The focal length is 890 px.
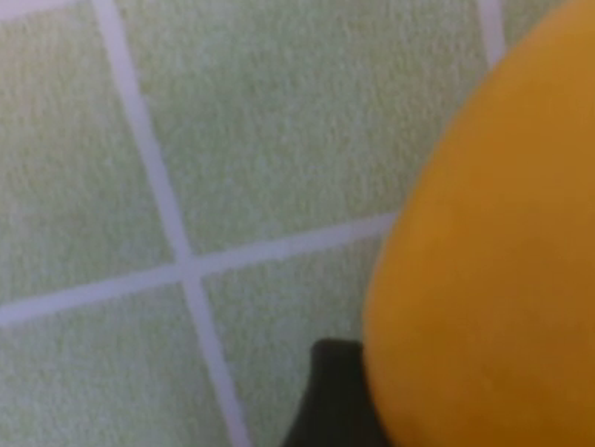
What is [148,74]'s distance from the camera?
0.390 ft

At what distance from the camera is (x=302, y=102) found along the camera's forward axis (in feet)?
0.393

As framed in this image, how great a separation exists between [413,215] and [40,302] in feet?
0.185

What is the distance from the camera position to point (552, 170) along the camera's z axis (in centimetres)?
8.3

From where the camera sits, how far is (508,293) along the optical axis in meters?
0.084

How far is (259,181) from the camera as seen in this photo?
0.400 feet

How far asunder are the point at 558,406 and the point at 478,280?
0.014 m

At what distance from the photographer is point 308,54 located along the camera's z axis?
11.9cm

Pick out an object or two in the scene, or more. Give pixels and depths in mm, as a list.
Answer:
- mango (576, 273): 80 mm

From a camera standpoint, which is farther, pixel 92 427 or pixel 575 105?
pixel 92 427

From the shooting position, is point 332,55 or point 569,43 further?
point 332,55

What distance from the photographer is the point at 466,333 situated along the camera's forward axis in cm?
8.7

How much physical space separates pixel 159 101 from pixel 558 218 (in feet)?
0.193

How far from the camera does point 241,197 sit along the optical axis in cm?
12.2

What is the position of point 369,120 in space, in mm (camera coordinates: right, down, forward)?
(10, -14, 121)

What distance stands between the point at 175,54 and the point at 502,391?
0.205 feet

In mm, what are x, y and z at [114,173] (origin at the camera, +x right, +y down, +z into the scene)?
(-25, -7, 121)
